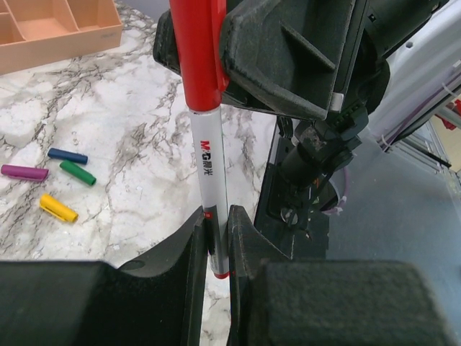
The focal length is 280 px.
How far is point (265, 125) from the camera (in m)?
0.559
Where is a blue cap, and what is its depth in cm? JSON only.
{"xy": [55, 153], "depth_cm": 33.1}
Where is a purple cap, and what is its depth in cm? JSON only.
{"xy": [16, 172], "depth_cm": 30.1}
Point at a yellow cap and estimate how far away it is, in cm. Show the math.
Pixel: (48, 203)
Edges: (40, 198), (75, 220)
Span in the image = √((75 − 40)² + (220 − 198)²) = 41 px
Physical span ≈ 4.2 cm
Distance = focal length × physical span / span in the image = 280 × 4.2 / 41 = 28.7 cm
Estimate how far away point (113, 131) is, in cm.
39.6
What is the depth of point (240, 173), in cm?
45.7
